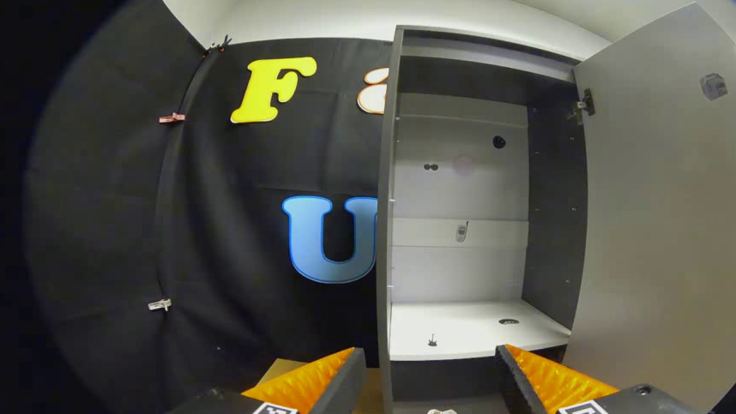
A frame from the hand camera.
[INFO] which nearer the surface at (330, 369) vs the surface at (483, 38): The surface at (330, 369)
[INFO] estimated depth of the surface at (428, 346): 0.400 m
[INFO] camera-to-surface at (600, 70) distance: 0.296 m
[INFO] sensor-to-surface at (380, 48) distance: 0.921 m
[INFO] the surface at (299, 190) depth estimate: 0.846 m
